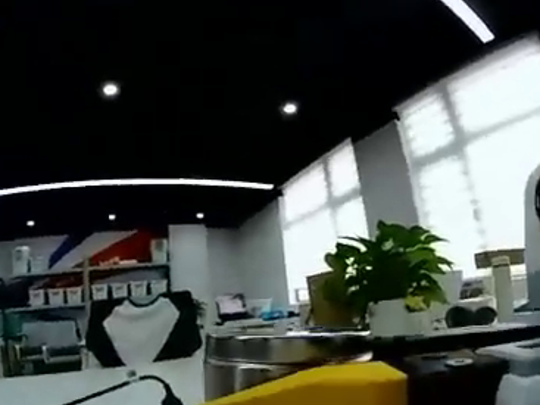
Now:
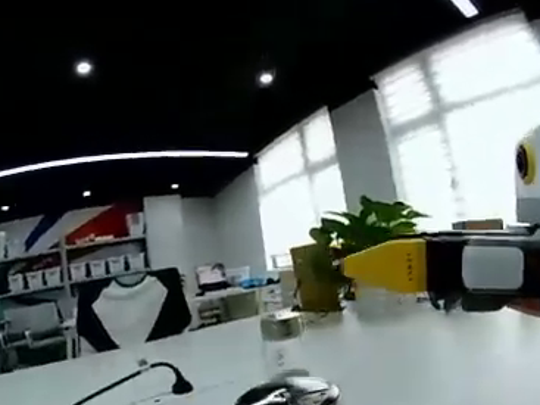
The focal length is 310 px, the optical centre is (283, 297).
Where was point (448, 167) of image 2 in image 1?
[469, 198]
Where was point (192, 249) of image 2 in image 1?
[214, 279]
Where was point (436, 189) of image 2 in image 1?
[458, 220]
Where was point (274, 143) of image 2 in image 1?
[298, 176]
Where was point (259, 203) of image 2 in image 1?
[283, 237]
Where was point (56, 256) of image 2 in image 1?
[79, 276]
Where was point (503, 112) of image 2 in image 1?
[523, 139]
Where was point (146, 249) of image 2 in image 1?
[169, 276]
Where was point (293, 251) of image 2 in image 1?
[309, 278]
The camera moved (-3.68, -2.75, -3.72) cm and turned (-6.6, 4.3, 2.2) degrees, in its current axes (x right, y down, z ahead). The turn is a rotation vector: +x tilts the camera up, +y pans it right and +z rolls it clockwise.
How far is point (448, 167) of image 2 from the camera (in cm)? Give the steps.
Same point in image 1: (469, 198)
Lens distortion: too large to triangulate
Depth ≈ 207.2 cm
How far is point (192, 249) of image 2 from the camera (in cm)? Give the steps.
Same point in image 1: (214, 279)
Lens distortion: small
Without the rotation = (214, 279) rotated by (6.6, -4.3, -2.2) degrees = (187, 245)
Disparity in x = 187 − 192 = -5 px, too small to triangulate
Depth ≈ 520.2 cm
